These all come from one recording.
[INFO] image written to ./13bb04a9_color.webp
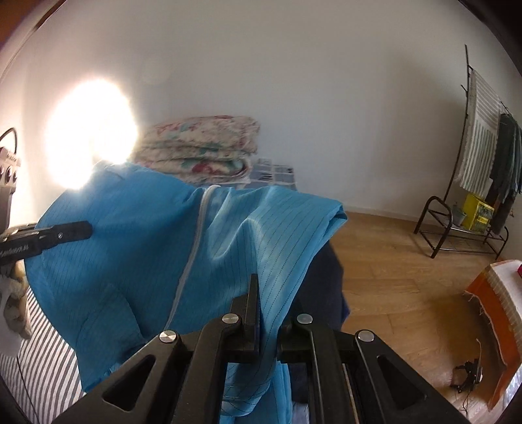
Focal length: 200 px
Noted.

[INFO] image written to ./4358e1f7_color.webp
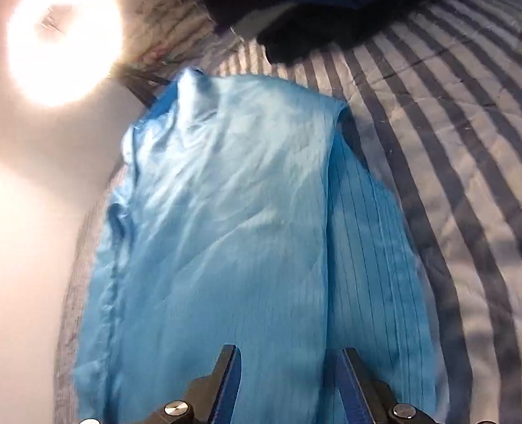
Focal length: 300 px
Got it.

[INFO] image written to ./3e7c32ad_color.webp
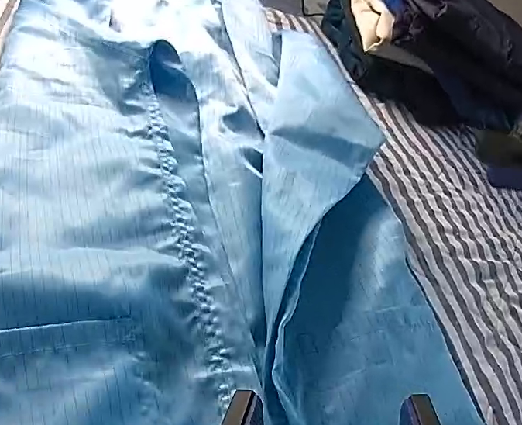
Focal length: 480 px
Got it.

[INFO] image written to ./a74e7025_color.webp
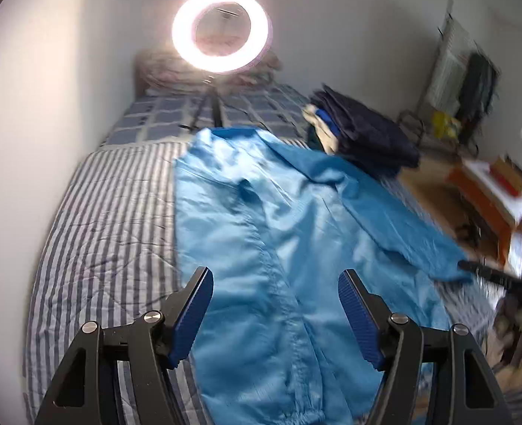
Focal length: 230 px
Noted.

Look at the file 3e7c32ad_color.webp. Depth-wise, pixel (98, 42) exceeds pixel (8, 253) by 16cm.
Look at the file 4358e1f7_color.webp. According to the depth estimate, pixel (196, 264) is 22cm from the camera.
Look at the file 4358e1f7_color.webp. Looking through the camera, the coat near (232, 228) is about 21cm away.
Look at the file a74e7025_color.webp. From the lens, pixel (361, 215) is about 47cm away.
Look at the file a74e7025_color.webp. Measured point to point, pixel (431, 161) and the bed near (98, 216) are 277cm apart.
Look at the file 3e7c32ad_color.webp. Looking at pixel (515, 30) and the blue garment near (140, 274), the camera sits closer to the blue garment near (140, 274).
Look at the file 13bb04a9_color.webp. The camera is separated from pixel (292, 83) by 107cm.
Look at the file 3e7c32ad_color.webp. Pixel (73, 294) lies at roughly 22cm from the camera.
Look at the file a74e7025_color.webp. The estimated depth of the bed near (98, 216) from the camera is 38cm.
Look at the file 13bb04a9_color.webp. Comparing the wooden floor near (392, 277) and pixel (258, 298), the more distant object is the wooden floor near (392, 277).
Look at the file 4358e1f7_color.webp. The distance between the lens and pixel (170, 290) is 24cm.
